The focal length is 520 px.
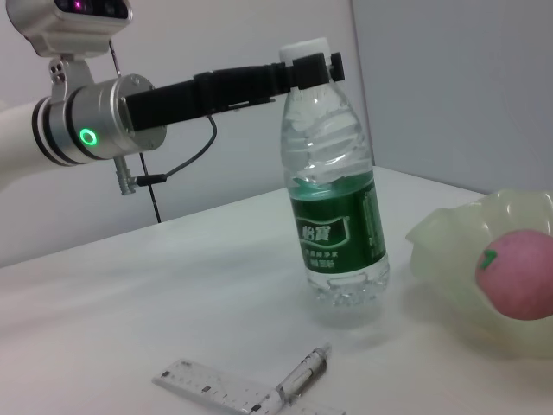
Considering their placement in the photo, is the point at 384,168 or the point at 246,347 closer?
the point at 246,347

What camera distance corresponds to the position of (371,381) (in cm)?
33.8

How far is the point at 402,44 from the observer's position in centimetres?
70.3

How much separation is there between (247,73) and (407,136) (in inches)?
18.56

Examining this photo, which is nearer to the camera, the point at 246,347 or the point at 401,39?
the point at 246,347

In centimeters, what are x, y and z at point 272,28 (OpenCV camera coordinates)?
(-1.4, -26.5, 77.0)

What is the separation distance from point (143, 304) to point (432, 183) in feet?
1.36

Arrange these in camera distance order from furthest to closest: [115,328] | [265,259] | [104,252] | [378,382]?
1. [104,252]
2. [265,259]
3. [115,328]
4. [378,382]

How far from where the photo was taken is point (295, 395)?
0.33m

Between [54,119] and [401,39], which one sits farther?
[401,39]

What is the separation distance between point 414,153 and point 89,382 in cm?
52.5

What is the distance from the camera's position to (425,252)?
398 millimetres

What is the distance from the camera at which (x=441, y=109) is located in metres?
0.67

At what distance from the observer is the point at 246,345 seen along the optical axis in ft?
1.33

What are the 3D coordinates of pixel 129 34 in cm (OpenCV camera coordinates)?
(-21.0, -24.0, 72.4)

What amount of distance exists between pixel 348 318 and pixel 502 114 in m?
0.31

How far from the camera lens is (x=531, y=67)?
1.728 feet

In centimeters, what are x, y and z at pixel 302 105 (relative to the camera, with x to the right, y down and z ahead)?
(1.3, -6.6, 33.7)

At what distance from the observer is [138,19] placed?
72.2 cm

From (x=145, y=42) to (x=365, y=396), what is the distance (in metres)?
0.59

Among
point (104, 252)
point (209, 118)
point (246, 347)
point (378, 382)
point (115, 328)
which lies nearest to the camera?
point (378, 382)

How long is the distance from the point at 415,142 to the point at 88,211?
47.2 centimetres

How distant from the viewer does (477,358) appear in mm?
343
